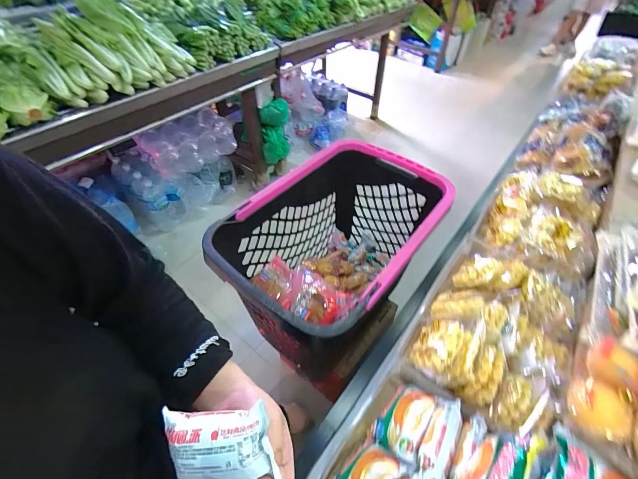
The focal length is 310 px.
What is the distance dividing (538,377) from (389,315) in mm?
664

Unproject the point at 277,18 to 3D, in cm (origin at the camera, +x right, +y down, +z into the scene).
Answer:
(-18.9, -102.3, 140.9)

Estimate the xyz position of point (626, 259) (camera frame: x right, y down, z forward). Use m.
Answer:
(0.382, 0.025, 0.372)

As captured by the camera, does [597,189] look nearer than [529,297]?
No

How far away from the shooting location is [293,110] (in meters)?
2.62

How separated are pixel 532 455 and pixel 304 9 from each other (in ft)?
5.30

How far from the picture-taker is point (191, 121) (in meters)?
1.66

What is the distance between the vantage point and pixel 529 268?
0.53 m

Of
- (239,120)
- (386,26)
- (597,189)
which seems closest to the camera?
(597,189)

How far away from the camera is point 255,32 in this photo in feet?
4.11

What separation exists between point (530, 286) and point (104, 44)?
4.258 feet

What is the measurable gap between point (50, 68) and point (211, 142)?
2.488 ft

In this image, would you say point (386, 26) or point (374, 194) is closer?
point (374, 194)

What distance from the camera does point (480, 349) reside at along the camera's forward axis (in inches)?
17.19

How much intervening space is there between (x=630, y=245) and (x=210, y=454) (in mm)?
519

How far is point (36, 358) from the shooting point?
0.19 metres

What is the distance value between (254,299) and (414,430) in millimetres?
328

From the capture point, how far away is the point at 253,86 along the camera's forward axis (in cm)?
147.7

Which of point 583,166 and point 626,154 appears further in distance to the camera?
point 583,166

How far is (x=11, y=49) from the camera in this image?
37.83 inches

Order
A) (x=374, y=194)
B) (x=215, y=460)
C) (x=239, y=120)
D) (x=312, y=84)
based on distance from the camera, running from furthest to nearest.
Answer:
(x=312, y=84) → (x=239, y=120) → (x=374, y=194) → (x=215, y=460)

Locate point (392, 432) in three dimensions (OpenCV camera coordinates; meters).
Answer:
(0.091, 0.240, 0.389)

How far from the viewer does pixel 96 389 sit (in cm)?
22.9
